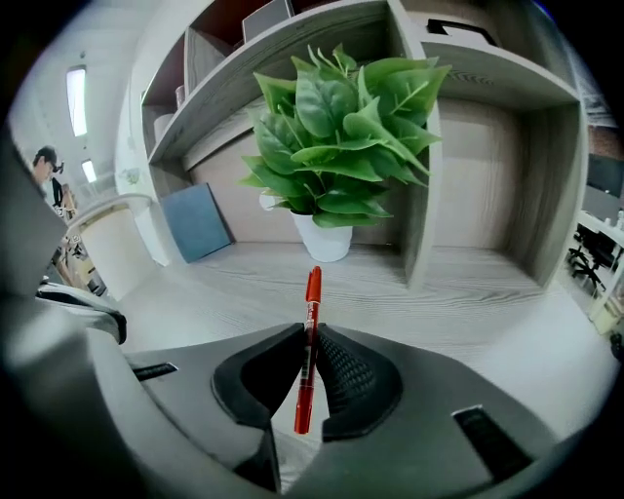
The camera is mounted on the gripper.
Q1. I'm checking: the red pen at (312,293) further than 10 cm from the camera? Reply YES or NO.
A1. YES

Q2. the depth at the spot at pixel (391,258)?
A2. 23.3 cm

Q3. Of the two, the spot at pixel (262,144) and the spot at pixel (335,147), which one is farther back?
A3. the spot at pixel (262,144)

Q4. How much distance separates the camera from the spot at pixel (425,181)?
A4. 10.8 cm

